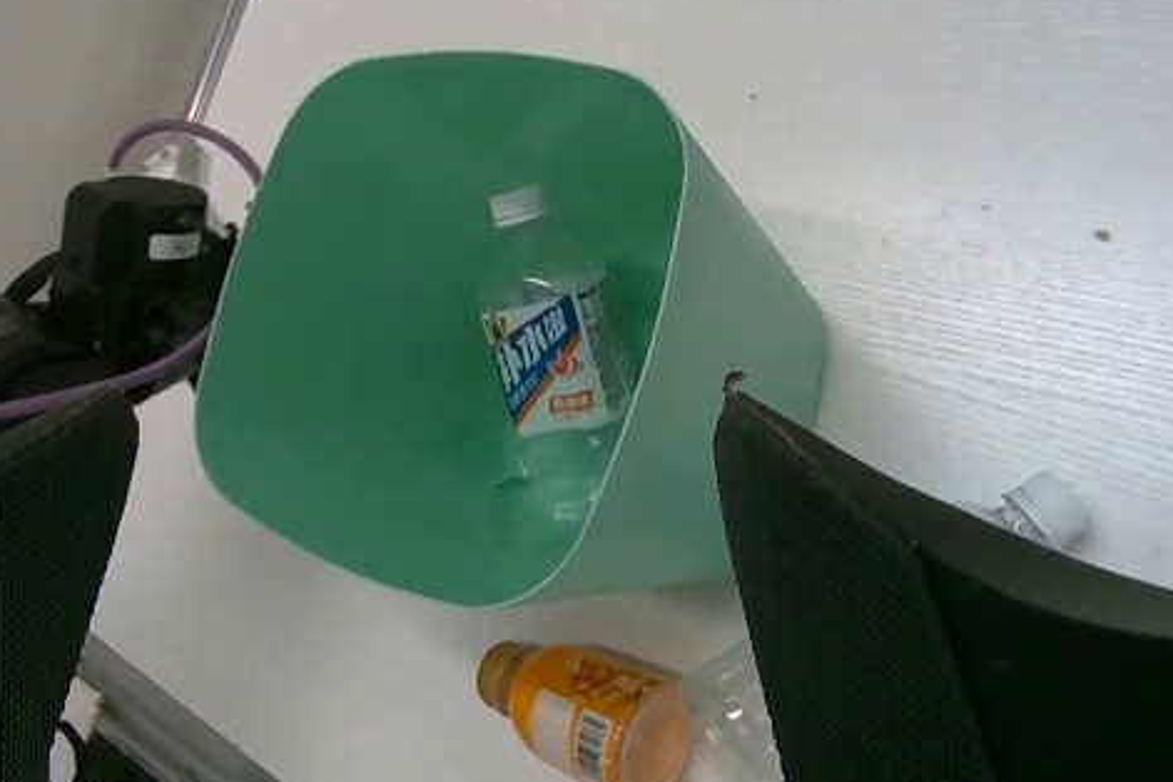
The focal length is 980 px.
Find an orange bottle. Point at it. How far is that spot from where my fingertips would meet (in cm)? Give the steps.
Where the fingertips would meet: pixel (422, 405), depth ~ 14.9 cm
Orange bottle: pixel (603, 716), depth ~ 48.7 cm
Forward = object depth - fingertip depth = 48.7 - 14.9 = 33.8 cm
Right of the fingertips ~ 7.6 cm
Down from the fingertips ~ 19.4 cm
Distance = sqrt(forward**2 + right**2 + down**2) = sqrt(33.8**2 + 7.6**2 + 19.4**2) = 39.7 cm
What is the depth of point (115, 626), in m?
0.803
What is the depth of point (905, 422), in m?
0.509
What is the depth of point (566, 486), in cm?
53.6
